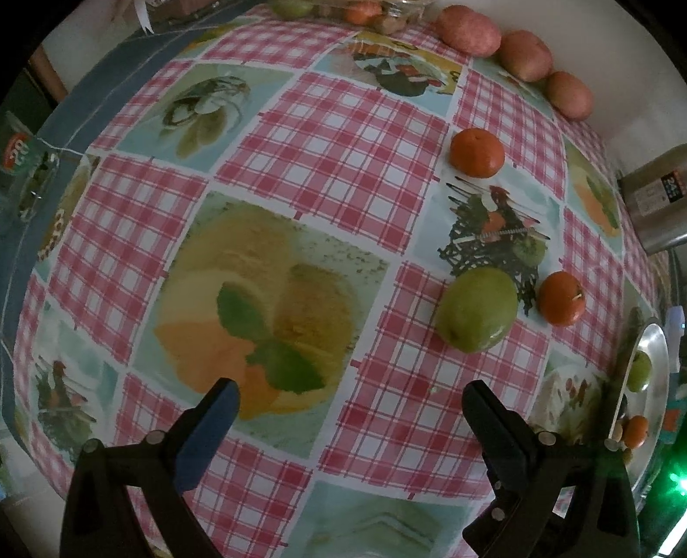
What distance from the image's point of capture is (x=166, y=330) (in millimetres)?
122

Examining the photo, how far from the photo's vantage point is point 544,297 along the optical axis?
0.136m

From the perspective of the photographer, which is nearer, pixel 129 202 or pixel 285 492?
pixel 285 492

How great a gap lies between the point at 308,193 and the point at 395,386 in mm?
115

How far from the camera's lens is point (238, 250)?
13.5 cm

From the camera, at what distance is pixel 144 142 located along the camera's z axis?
0.144 metres

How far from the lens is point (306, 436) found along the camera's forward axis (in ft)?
0.386

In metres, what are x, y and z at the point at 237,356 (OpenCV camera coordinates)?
(-0.054, 0.038, 0.123)

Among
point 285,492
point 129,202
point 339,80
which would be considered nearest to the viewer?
point 285,492

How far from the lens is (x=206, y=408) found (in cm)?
7.4

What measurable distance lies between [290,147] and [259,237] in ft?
0.206

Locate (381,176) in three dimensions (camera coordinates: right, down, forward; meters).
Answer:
(0.023, -0.062, 0.153)

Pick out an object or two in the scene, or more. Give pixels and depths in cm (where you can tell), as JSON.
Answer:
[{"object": "tray", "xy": [652, 378]}, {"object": "loose green fruit", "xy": [477, 316], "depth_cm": 10.8}]

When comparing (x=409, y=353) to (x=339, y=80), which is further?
(x=339, y=80)

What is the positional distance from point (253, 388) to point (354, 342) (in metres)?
0.057

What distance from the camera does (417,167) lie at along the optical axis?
15.7cm

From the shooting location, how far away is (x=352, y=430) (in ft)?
0.397

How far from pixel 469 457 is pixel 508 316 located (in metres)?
0.090
